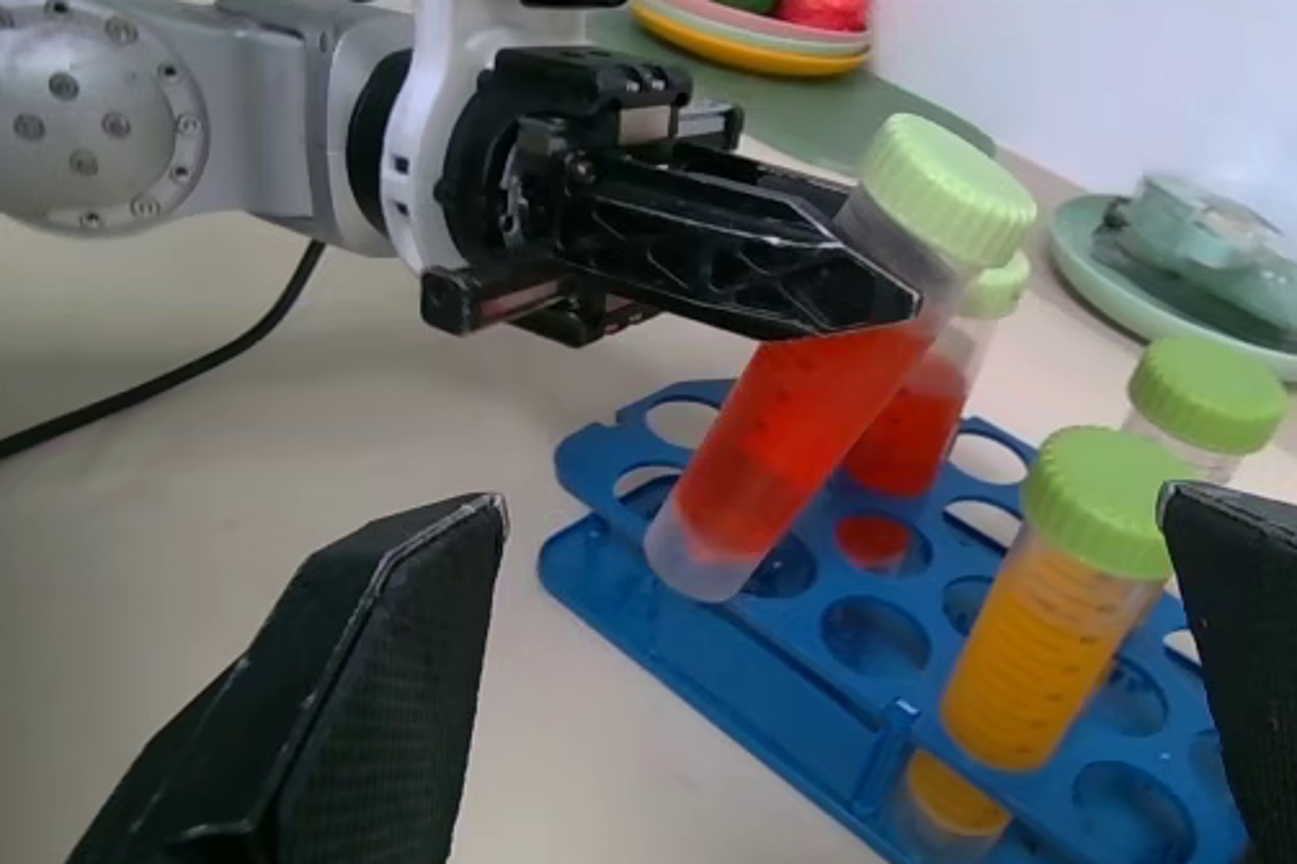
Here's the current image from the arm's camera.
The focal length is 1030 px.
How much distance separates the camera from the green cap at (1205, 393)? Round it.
About 23 cm.

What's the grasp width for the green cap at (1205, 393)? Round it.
About 3 cm.

